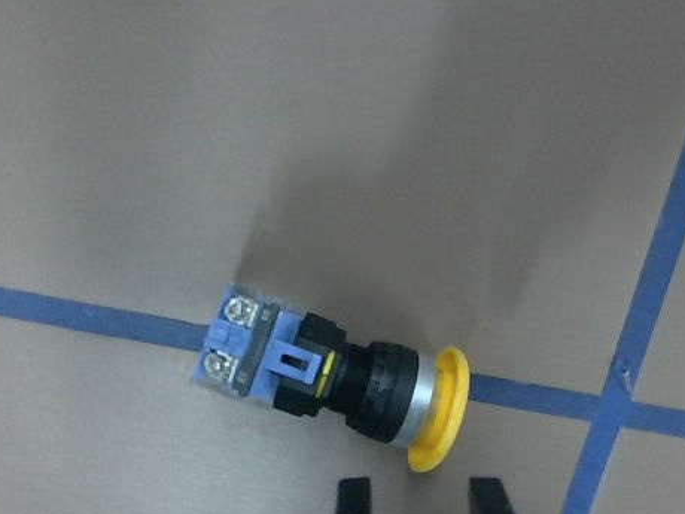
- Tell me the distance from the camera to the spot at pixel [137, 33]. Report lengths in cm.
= 20.5
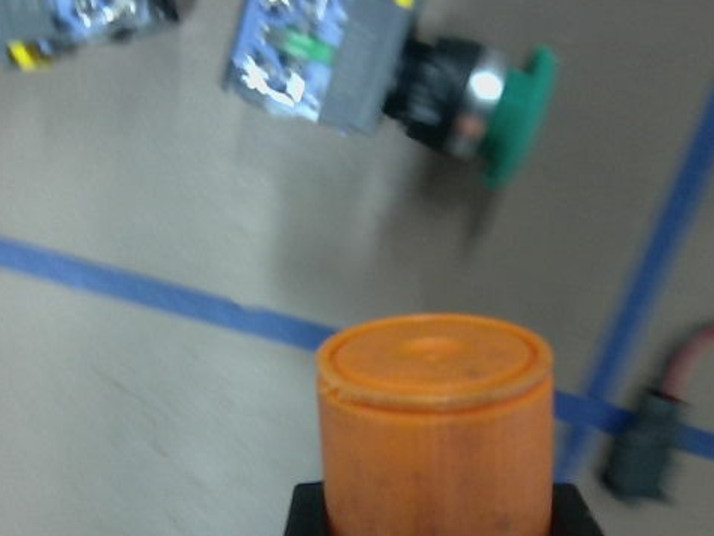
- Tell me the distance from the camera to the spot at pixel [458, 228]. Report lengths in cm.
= 21.2
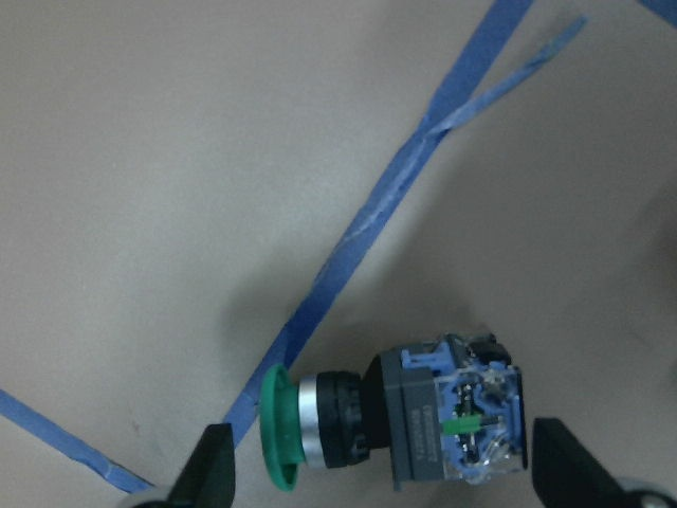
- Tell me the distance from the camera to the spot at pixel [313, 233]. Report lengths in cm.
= 16.5
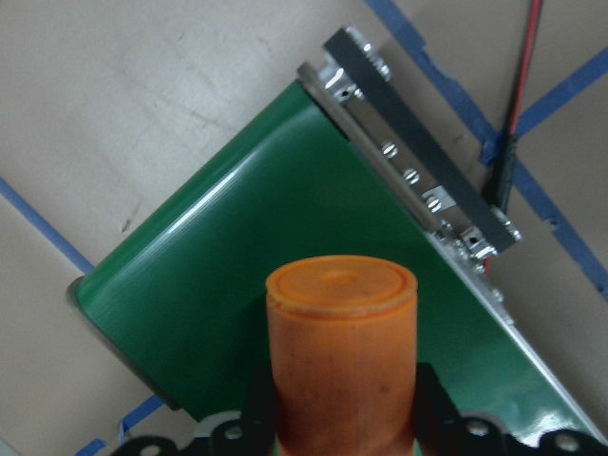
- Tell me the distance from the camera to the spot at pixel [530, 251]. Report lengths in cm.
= 24.4
